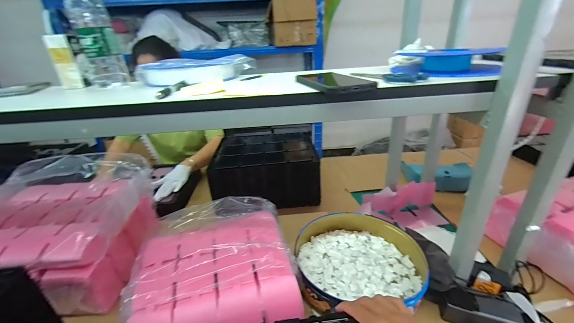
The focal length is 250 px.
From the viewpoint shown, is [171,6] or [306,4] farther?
[171,6]

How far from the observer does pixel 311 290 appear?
536 mm

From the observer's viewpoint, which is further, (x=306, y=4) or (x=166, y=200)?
(x=306, y=4)

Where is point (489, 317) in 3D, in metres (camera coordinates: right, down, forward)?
(0.390, 0.301, 0.491)

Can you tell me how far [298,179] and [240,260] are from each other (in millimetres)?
375

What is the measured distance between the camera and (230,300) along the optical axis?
0.50 m

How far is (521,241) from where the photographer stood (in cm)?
52.4

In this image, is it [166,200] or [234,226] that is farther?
[166,200]

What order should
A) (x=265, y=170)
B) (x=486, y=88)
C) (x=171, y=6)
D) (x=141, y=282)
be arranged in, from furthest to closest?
(x=171, y=6), (x=265, y=170), (x=141, y=282), (x=486, y=88)

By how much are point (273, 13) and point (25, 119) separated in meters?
1.65

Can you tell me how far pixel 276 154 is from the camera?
36.10 inches

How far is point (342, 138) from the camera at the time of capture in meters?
2.86

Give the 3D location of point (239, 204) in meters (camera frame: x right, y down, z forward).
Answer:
(-0.141, 0.129, 0.758)

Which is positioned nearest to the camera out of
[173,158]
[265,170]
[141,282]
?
[141,282]

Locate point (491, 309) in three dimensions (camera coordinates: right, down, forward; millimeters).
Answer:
(418, 302, 520)

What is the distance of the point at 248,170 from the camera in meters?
0.84

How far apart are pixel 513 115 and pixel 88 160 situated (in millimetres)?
987

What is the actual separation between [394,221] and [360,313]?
1.600 ft

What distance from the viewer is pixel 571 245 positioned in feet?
1.75

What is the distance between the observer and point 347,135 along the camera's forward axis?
2.79m

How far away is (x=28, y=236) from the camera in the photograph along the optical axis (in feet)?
1.77

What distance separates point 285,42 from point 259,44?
1.103 ft

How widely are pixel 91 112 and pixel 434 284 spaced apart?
0.70 meters
